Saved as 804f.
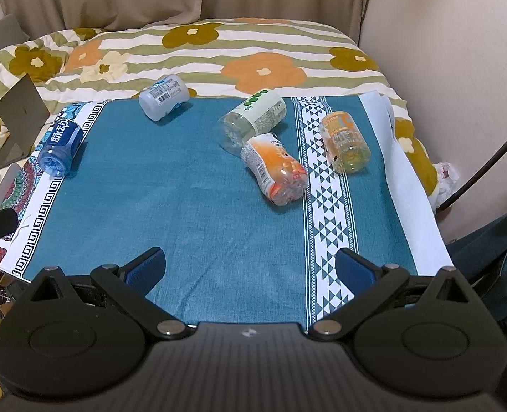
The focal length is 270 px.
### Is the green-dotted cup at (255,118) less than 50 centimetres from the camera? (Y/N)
Y.

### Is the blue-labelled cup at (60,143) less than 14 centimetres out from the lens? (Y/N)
N.

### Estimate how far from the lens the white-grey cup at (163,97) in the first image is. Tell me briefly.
About 40.0 centimetres from the camera.

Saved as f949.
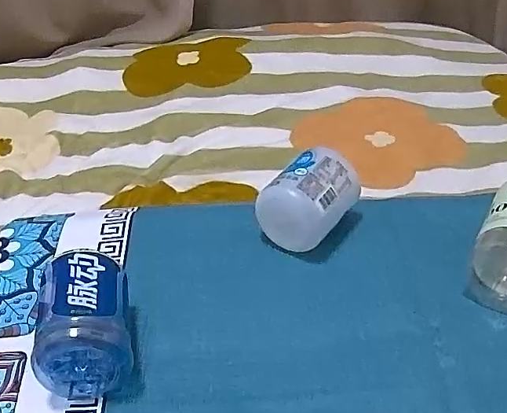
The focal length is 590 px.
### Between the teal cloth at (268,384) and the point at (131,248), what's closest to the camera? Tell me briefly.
The teal cloth at (268,384).

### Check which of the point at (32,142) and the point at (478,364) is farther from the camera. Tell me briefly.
Looks like the point at (32,142).

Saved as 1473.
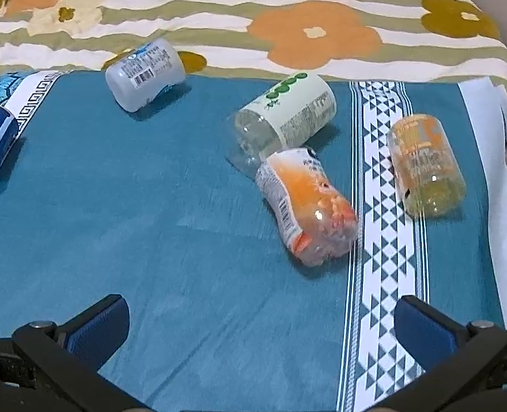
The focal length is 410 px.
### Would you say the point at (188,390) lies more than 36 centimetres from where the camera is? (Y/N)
N.

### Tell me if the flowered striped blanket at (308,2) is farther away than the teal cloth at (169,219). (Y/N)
Y.

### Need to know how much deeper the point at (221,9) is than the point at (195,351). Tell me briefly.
About 61.5 centimetres further away.

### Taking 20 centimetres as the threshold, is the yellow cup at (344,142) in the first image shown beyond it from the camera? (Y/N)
Y.

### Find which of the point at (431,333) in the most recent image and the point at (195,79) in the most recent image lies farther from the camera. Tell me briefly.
It would be the point at (195,79) in the most recent image.

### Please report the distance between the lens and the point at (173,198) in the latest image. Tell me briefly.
Estimated at 38.8 centimetres.

